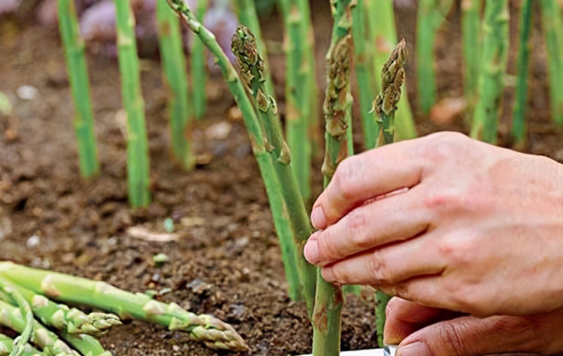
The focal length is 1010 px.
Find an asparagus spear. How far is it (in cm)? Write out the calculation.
Location: (386, 138)
Endpoints: (378, 342), (402, 41)
Size in the image = √((402 − 378)² + (342 − 41)²) = 302 px
Real size ≈ 18.0 cm
Distance from the camera = focal length × real size ÷ size in the image = 1010 × 18.0 ÷ 302 = 60.2 cm
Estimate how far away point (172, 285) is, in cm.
79.7
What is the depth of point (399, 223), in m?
0.531
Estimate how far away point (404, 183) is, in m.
0.541
